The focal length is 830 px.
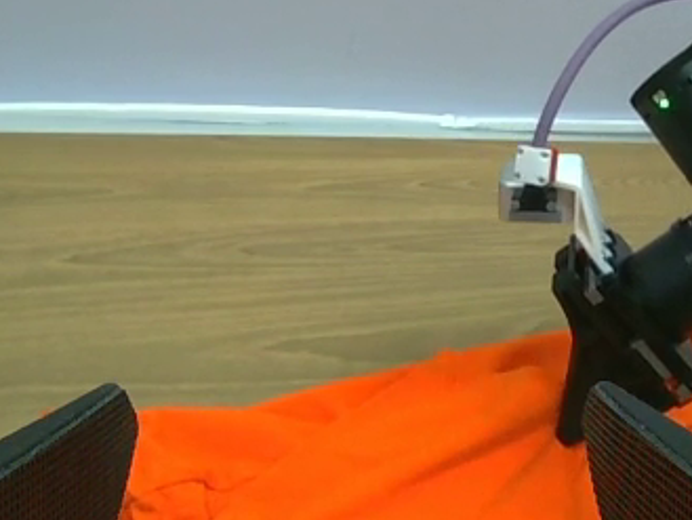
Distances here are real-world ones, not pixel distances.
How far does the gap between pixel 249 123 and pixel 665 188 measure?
38.9 centimetres

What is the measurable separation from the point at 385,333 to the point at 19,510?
0.48 metres

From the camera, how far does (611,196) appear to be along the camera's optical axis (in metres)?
0.74

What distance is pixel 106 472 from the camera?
0.449 feet

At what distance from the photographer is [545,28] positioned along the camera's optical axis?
75.0cm

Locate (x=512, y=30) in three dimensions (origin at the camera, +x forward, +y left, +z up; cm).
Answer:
(74.5, -15.0, 20.6)

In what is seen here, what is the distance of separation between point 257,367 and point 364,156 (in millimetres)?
253

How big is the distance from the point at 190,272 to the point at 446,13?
0.33m

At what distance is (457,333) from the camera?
1.926 ft

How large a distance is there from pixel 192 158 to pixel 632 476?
59.6 cm

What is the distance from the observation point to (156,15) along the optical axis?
2.207 feet

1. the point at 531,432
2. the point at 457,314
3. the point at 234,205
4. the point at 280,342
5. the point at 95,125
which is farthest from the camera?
the point at 95,125

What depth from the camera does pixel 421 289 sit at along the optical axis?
0.61m

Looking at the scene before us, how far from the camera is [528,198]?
435mm

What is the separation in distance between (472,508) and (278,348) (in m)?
0.17

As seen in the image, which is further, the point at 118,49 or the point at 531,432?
the point at 118,49

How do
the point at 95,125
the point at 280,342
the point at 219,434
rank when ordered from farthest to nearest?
the point at 95,125, the point at 280,342, the point at 219,434

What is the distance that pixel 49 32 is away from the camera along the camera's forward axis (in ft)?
2.19

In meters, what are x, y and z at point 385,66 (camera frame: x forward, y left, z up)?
(0.746, -0.036, 0.173)

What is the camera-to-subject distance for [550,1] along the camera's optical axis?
2.390 feet

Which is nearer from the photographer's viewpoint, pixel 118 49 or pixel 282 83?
pixel 118 49

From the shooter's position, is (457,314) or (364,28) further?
(364,28)

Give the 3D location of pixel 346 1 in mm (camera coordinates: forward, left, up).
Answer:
(696, -1, 214)
